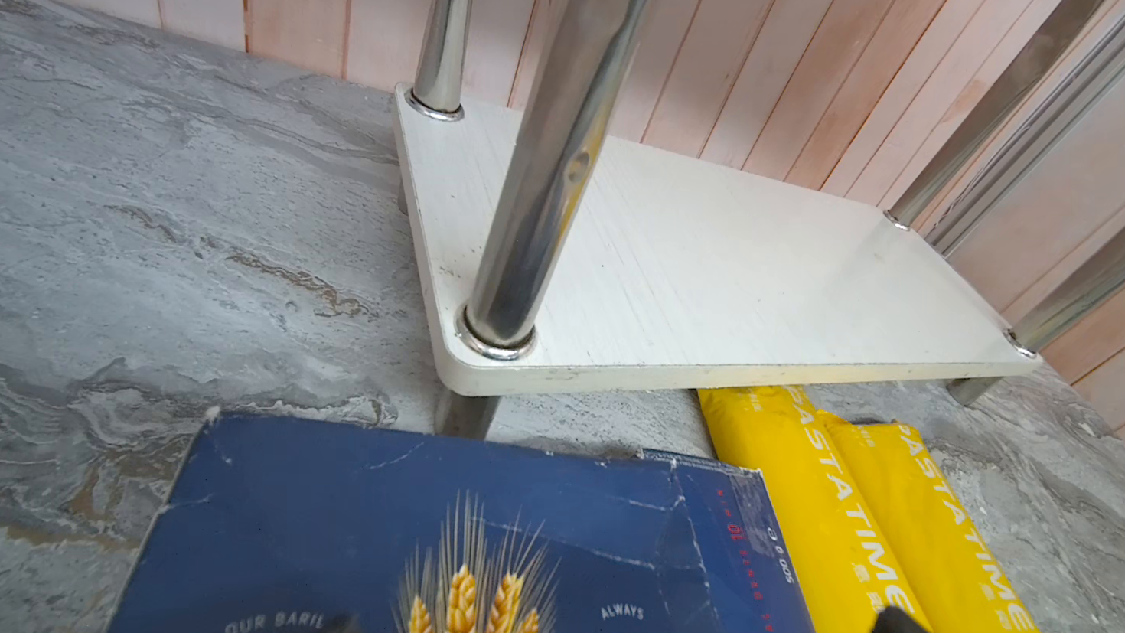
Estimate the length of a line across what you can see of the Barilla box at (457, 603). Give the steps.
Physical span ≈ 20.1 cm
Endpoints: (119, 603), (803, 603)
Apparent span = 803 - 119 = 684 px
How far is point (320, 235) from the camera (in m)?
0.273
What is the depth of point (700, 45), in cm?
47.3
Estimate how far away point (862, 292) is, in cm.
34.7
